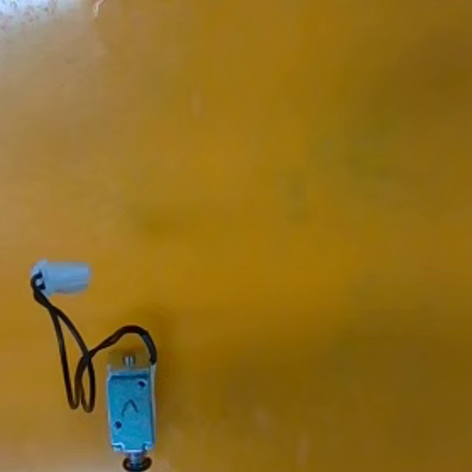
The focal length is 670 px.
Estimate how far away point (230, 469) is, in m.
0.17
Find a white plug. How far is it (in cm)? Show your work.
Position in the image: (51, 276)
Opposite edges: (31, 278), (88, 278)
Size in pixels = 88 - 31 = 57 px
Physical size ~ 1.3 cm
Depth = focal length * physical size / size in pixels = 670 * 1.3 / 57 = 15.3 cm
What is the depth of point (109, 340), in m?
0.16
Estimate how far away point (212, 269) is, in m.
0.15
